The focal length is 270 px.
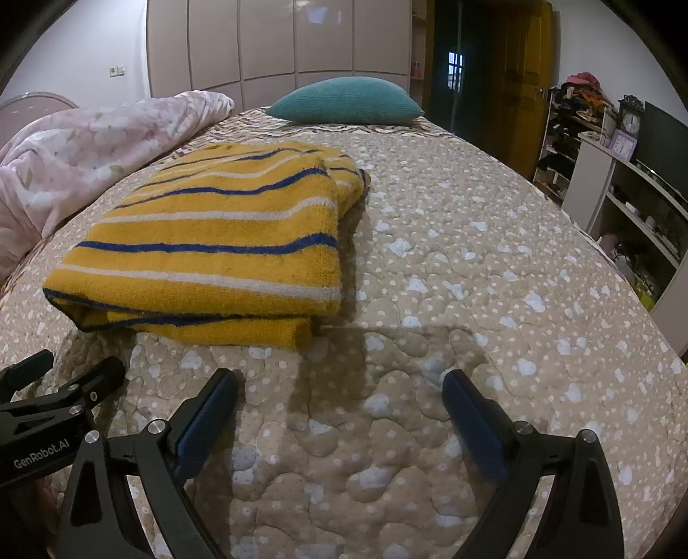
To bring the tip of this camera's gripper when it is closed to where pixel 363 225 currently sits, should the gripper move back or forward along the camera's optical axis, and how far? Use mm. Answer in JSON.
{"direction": "forward", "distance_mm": 72}

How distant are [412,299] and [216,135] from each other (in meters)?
0.88

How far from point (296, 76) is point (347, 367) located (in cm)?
214.2

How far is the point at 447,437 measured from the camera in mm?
91

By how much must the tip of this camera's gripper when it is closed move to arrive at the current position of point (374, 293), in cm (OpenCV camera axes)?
(1.9, -3.8, 2.1)

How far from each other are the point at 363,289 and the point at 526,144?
8.712ft

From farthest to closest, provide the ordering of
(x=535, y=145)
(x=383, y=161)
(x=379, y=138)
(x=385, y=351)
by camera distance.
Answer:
(x=535, y=145)
(x=379, y=138)
(x=383, y=161)
(x=385, y=351)

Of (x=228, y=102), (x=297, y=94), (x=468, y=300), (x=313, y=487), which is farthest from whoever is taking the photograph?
(x=228, y=102)

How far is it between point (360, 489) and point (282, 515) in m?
0.03

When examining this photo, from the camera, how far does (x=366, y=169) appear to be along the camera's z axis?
0.31 meters

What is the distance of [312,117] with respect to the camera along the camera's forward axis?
0.59 m

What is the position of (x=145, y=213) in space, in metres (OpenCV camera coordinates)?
(-0.119, -0.051, 0.125)

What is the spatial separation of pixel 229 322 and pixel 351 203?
0.12 metres

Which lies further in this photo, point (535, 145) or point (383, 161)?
point (535, 145)

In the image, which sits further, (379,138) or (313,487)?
(379,138)

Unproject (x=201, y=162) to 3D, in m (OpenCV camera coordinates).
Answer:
(-0.121, -0.118, 0.189)

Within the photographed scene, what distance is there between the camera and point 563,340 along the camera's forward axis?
11.8cm

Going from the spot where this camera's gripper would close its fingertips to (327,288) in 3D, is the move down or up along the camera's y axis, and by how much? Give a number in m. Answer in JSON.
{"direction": "up", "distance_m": 0.039}

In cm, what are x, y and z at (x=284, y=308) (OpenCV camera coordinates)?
(-2.1, 0.5, 10.2)

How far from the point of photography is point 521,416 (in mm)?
92

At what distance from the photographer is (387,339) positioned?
12.8 centimetres

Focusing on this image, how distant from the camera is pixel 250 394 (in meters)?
0.11

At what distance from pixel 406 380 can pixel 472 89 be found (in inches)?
132.06

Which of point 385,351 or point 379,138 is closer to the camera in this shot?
point 385,351

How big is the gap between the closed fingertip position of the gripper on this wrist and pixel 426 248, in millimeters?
107

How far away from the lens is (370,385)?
0.363 feet

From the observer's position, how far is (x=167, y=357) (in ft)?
0.39
